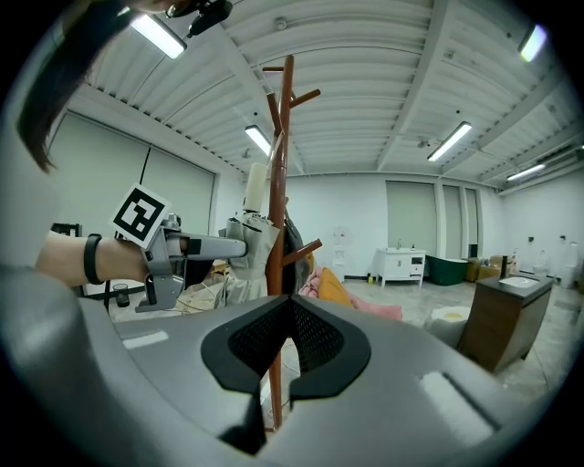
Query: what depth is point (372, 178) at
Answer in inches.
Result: 118.9 in
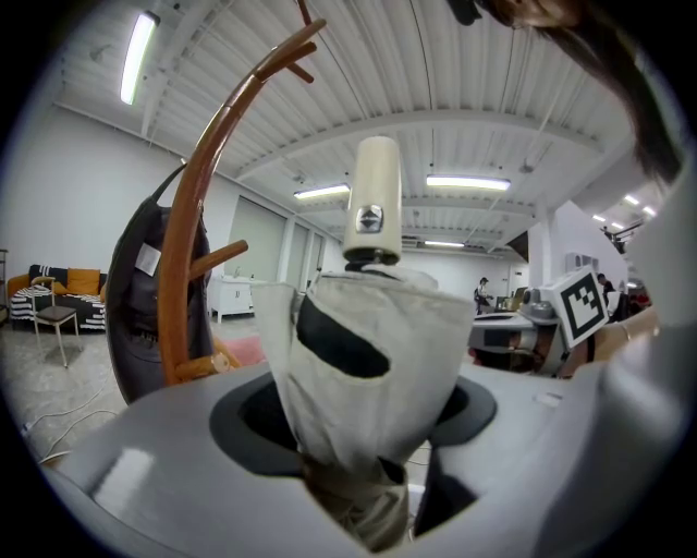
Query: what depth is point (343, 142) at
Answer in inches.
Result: 71.8 in
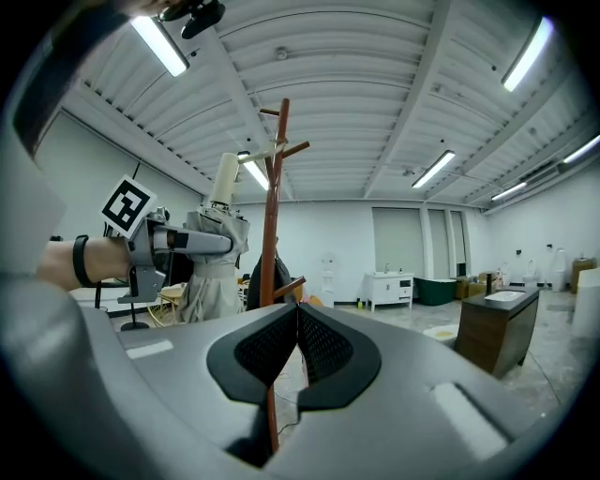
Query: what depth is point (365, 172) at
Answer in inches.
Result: 102.1 in
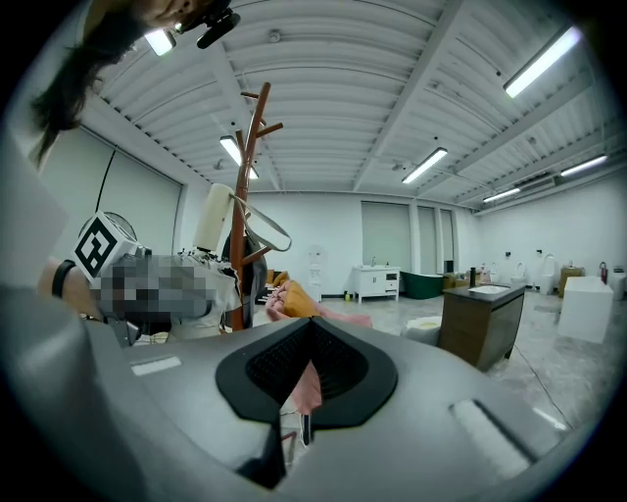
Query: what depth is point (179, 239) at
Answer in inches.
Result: 102.2 in
